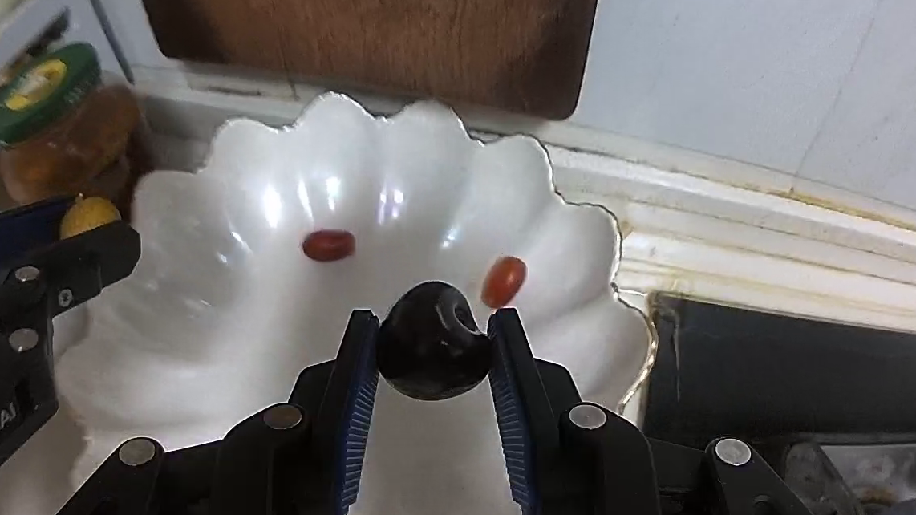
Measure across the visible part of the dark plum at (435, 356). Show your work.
Real size ≈ 2.8 cm
Edges: (400, 297), (458, 395)
Size in pixels = √((458 − 400)² + (395 − 297)²) = 114 px
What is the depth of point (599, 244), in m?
0.229
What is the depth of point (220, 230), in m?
0.281
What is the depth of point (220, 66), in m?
0.334
